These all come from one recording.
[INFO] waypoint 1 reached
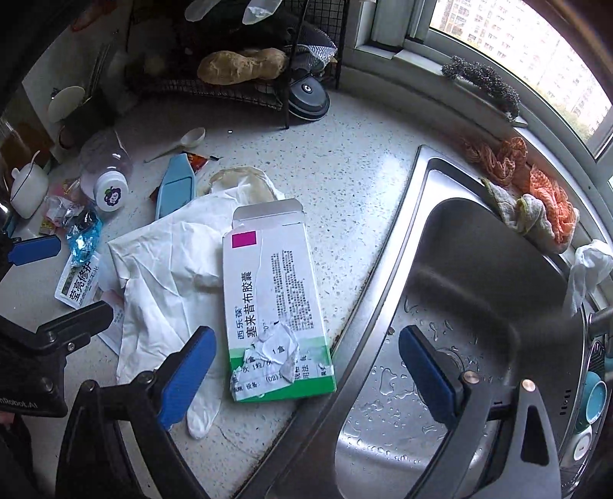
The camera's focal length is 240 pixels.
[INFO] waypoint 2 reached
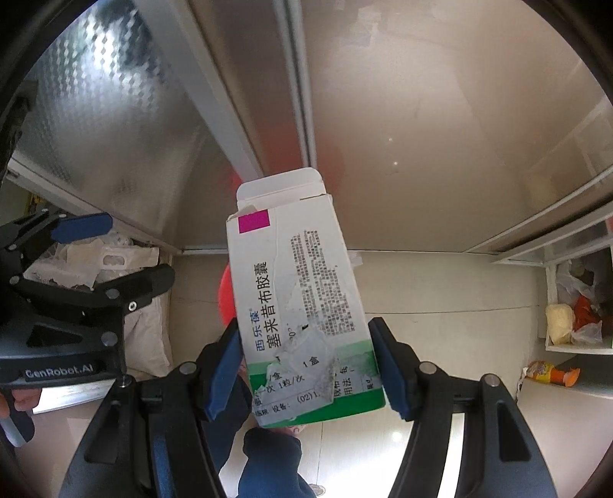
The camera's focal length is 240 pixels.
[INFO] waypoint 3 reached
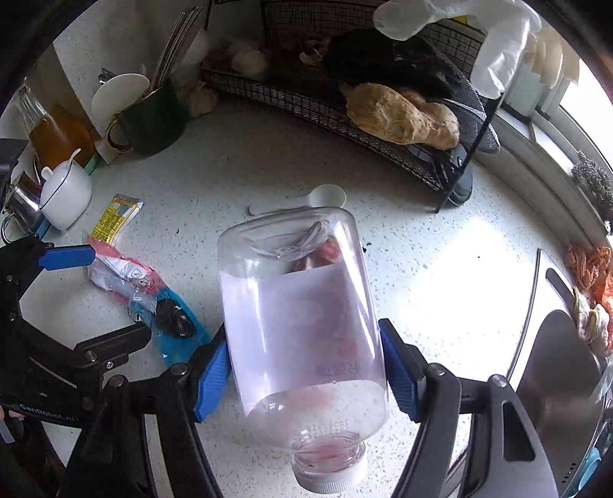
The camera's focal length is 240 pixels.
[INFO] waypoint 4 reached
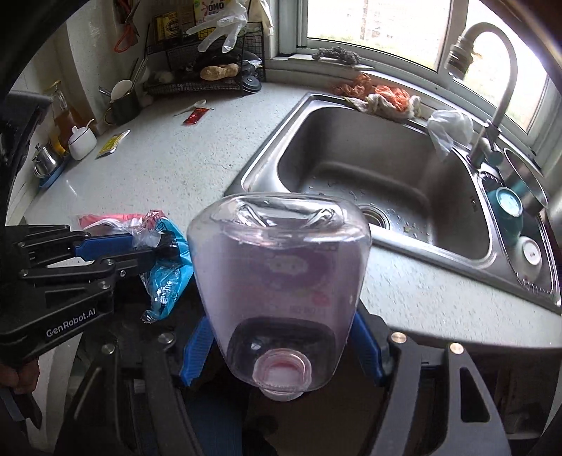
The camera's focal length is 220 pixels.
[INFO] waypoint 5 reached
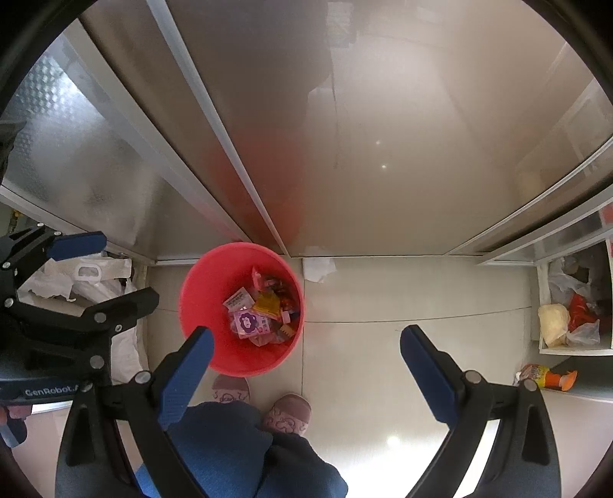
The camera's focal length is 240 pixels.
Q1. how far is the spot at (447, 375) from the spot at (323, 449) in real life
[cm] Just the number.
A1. 60.3

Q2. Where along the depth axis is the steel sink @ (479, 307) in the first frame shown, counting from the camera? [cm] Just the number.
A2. 36.7

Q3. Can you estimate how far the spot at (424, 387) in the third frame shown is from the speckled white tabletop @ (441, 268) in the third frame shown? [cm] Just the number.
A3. 12.7

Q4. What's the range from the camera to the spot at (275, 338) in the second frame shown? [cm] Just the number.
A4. 10.0

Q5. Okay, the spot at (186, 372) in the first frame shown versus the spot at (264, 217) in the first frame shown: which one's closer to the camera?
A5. spot at (186, 372) in the first frame shown

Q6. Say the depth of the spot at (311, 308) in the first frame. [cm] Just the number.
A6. 14.2

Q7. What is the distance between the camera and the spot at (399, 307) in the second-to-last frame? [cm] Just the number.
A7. 18.5

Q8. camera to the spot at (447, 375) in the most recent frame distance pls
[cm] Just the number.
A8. 6.6

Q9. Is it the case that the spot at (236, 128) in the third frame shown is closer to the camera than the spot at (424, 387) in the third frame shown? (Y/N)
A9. N

